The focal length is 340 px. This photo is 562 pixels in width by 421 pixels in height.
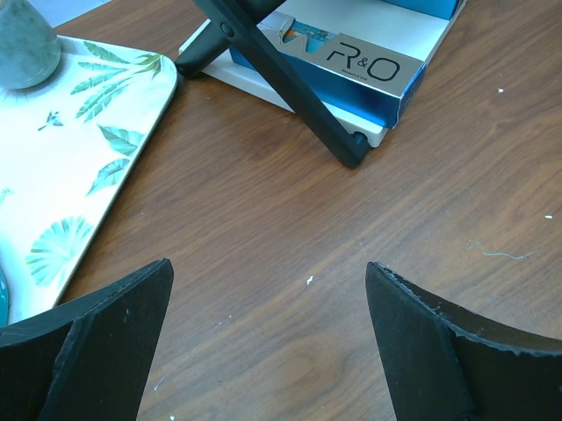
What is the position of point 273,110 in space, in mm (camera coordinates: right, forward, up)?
(-14, 366, 111)

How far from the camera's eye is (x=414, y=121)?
343mm

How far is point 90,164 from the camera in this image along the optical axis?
1.165 ft

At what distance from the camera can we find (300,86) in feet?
0.903

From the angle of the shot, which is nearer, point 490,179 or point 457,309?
point 457,309

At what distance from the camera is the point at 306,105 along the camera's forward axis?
28.4 cm

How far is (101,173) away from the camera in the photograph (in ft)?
1.148

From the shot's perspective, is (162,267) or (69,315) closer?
(69,315)

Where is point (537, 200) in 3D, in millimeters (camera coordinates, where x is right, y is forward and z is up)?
(222, 299, 11)

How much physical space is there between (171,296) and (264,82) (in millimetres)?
227

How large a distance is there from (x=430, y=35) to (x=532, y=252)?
233 mm

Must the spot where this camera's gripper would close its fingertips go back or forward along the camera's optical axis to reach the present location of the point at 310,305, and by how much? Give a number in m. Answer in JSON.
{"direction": "forward", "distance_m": 0.136}

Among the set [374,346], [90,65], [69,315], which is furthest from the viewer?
[90,65]

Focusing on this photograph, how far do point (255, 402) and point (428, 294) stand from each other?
0.209 meters

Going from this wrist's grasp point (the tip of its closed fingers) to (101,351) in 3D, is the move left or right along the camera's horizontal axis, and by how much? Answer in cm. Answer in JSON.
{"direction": "left", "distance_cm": 4.1}

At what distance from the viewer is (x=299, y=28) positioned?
0.319 meters

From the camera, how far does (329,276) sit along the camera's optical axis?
0.956ft

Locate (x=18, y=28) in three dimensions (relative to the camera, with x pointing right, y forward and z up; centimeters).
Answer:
(-27.9, 35.2, 19.2)

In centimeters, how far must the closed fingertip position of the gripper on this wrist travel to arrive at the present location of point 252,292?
15.3

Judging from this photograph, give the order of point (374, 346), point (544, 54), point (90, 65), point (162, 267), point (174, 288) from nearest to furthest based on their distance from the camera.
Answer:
point (162, 267), point (374, 346), point (174, 288), point (544, 54), point (90, 65)

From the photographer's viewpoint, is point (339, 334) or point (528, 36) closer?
point (339, 334)

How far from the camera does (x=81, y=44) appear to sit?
41.5 centimetres

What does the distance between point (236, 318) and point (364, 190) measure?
162 millimetres

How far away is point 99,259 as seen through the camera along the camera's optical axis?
12.56 inches

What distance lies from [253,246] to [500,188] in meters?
0.230

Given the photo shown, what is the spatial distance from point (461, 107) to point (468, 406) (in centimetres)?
34.3

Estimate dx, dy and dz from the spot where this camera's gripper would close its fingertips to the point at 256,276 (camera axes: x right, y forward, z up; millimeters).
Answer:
(-18, 149, -31)
